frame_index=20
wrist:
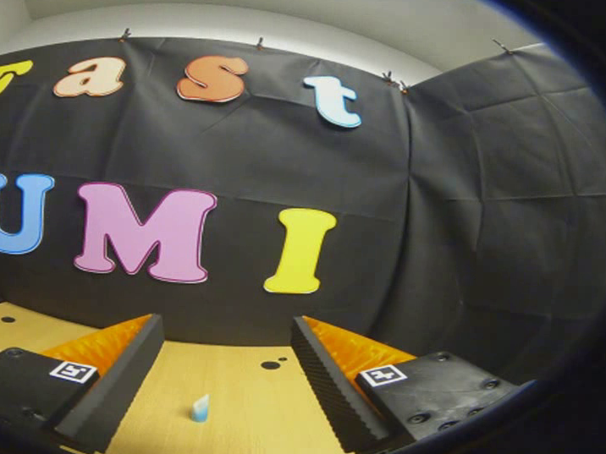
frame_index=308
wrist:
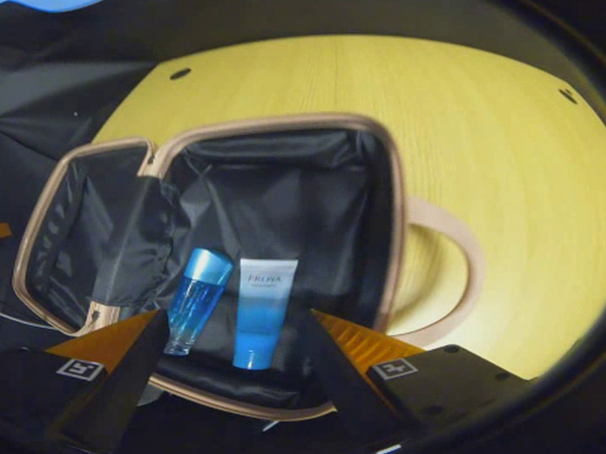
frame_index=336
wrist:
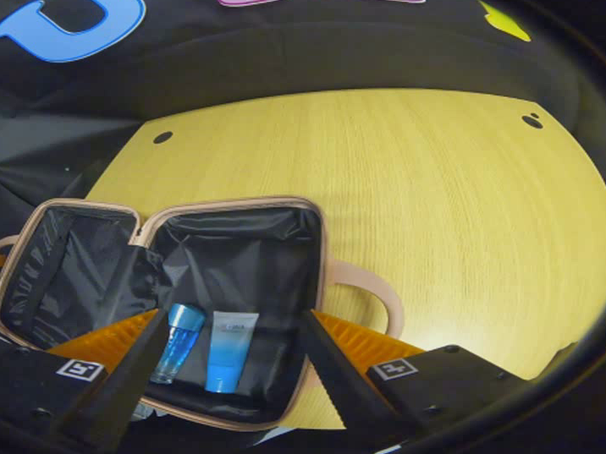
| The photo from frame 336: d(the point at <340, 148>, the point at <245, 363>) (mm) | 392 |
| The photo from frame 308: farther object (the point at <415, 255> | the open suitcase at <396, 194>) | point at <415, 255> |
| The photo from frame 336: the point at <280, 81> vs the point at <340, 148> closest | point at <340, 148> |
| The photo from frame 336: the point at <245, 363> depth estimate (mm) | 236 |
